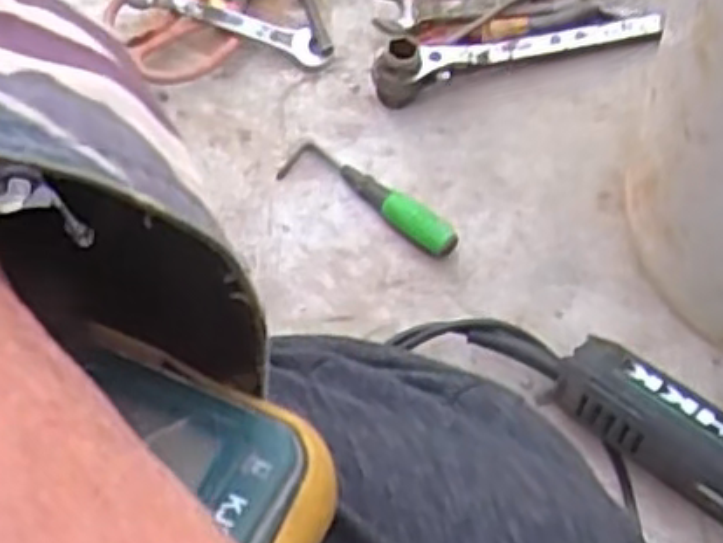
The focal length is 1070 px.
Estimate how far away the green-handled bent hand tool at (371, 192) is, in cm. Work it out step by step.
Edge pixels: (288, 157), (457, 242)
Real span across the line of sight ≈ 13.3 cm
Span in the image = √((457 − 288)² + (242 − 157)²) = 189 px
Depth = focal length × real span ÷ span in the image = 1070 × 13.3 ÷ 189 = 75.3 cm
